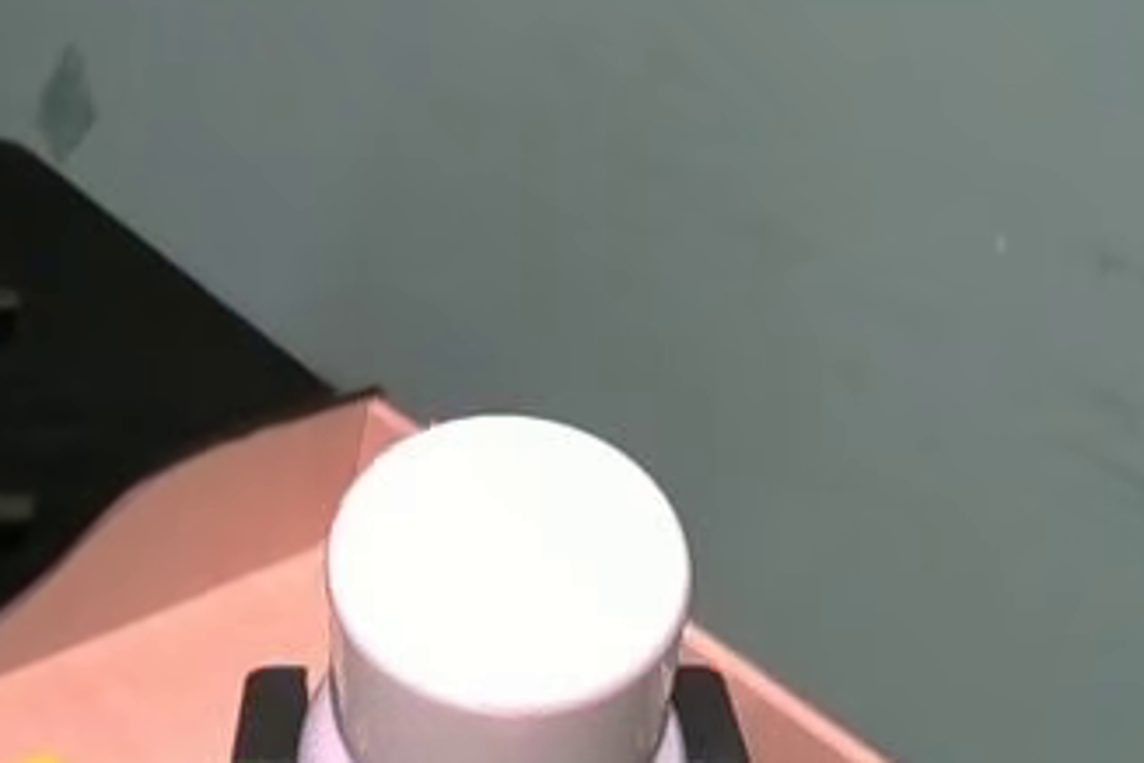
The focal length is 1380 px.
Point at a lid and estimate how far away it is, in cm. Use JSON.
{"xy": [505, 551], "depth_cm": 12.7}
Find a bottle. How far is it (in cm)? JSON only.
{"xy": [488, 754], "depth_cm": 11.9}
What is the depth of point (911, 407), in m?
0.482
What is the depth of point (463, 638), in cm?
12.0
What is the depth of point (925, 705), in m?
0.498
